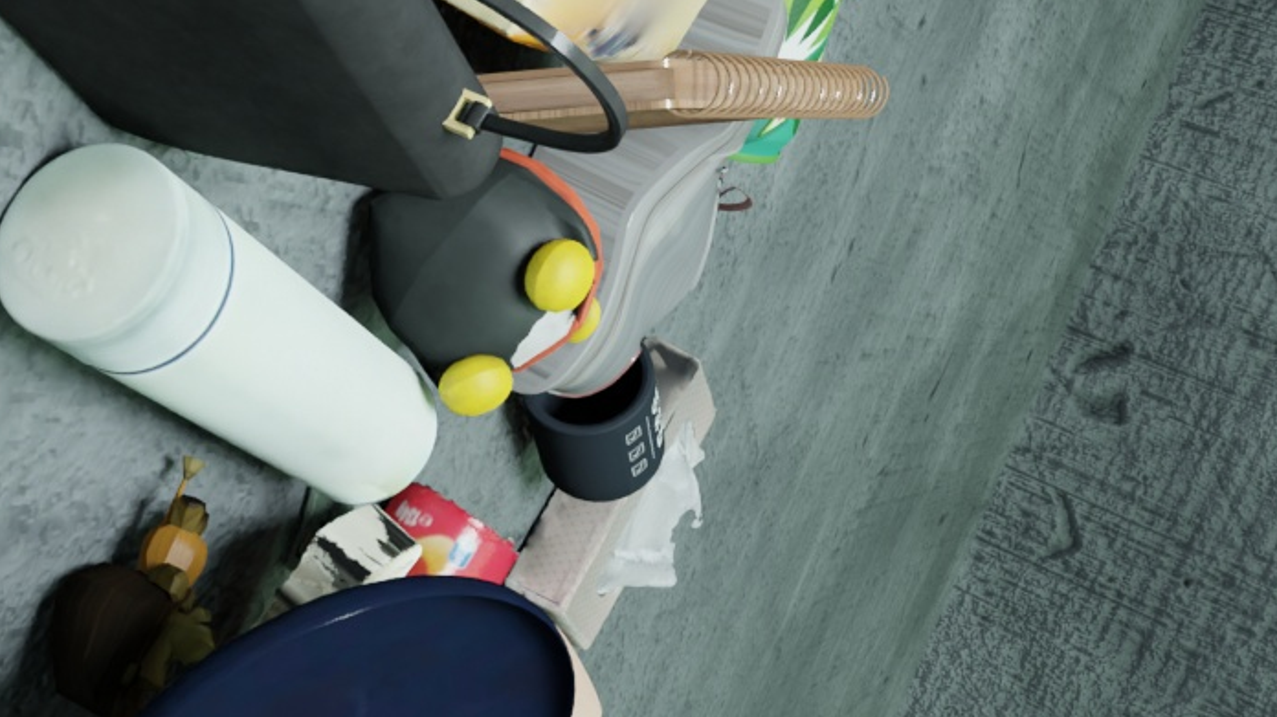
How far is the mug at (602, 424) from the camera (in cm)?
92.2
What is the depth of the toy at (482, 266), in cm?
71.8
